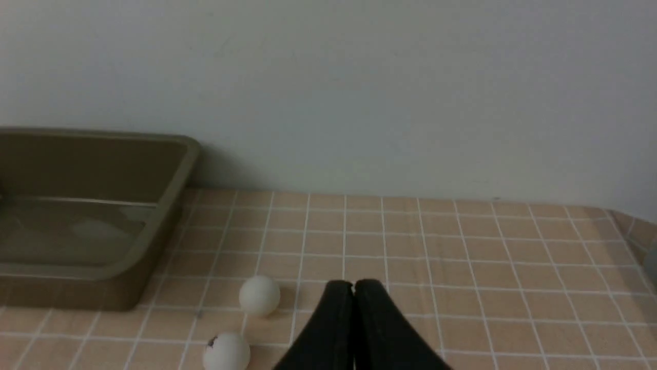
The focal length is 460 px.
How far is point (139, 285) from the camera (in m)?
0.459
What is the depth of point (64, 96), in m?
0.557
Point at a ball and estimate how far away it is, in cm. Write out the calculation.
Pixel: (261, 291)
Edge pixels: (259, 275), (259, 316)
Size in pixels = 316 - 275 = 41 px
Real size ≈ 3.8 cm
Depth = focal length × real size / size in pixels = 460 × 3.8 / 41 = 42.6 cm
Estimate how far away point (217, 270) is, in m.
0.513
